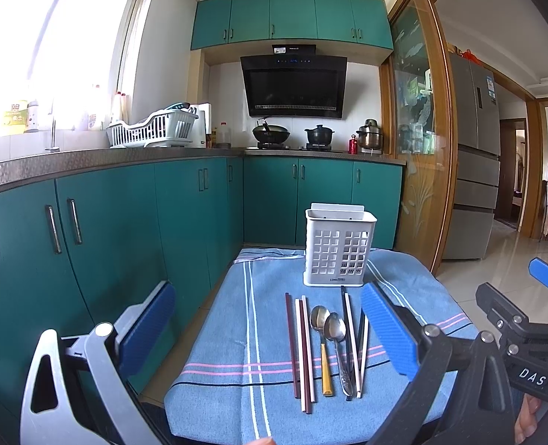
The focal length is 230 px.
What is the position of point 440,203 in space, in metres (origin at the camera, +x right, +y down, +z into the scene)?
(0.988, -0.105, 1.088)

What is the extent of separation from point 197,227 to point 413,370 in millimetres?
1025

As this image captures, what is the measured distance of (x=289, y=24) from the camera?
1.393m

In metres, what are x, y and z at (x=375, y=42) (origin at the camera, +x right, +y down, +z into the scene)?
(0.894, -1.543, 1.353)

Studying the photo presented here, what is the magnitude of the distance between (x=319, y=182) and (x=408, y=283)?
4.291 feet

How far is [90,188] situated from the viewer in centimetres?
38.9

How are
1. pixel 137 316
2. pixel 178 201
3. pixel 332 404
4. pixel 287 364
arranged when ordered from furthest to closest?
pixel 178 201, pixel 287 364, pixel 332 404, pixel 137 316

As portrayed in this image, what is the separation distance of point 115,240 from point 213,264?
75.7 centimetres

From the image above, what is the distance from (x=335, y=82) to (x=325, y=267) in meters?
1.844

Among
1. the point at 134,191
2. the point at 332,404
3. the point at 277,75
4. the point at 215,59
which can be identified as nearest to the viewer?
the point at 332,404

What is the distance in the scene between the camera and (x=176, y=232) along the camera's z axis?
82.1 centimetres

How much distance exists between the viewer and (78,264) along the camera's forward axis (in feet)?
1.175

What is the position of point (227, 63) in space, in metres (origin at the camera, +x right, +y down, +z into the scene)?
(-0.475, -1.664, 1.939)

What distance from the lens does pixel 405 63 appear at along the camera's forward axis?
1.295 m

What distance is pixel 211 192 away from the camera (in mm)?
1148

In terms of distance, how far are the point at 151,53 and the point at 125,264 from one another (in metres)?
1.449

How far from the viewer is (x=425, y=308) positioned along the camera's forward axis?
1.235ft

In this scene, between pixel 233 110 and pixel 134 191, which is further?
pixel 233 110

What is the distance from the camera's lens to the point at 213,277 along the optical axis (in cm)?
123.2

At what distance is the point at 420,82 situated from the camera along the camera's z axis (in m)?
1.159

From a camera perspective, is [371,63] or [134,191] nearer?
[134,191]

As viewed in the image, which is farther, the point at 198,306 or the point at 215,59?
the point at 215,59

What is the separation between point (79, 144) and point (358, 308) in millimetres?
1257
